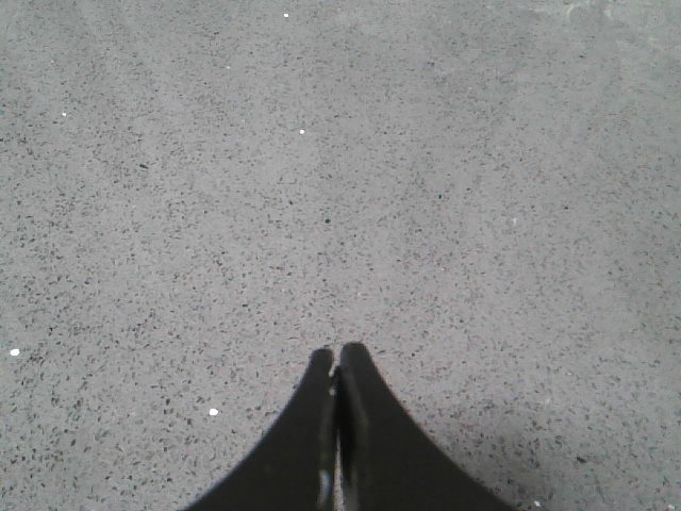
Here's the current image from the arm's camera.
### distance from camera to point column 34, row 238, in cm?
Approximately 30.6 cm

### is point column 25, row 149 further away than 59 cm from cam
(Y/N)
N

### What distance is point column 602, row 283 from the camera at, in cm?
Approximately 29.8 cm

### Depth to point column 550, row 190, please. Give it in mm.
Approximately 338 mm

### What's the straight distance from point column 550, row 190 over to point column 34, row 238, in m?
Approximately 0.315 m

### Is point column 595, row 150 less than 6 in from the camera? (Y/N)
N

